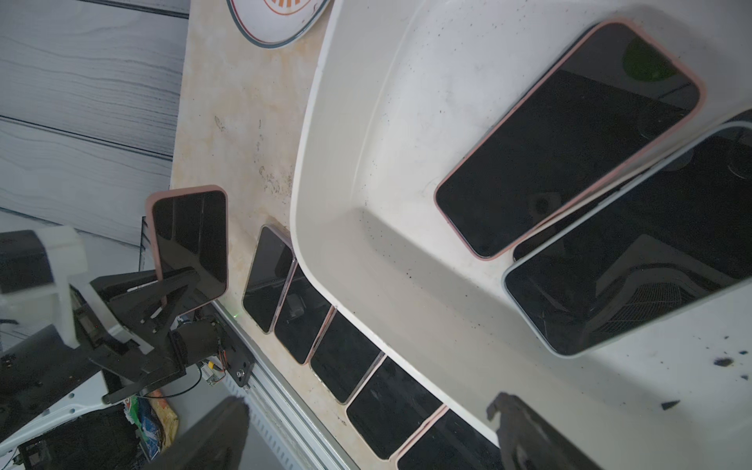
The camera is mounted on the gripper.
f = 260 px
**Question:** Could you estimate how far the pale-cased phone at (635,244) is from the camera? In cm, please.
**Answer:** 16.4 centimetres

**Question:** Before I pick it up, is the pink-cased phone at (569,138) wider than 4 centimetres?
**Answer:** yes

**Question:** Distance from the pale-cased phone at (635,244) to the pink-cased phone at (569,138)? In cm, please.
**Answer:** 7.4 centimetres

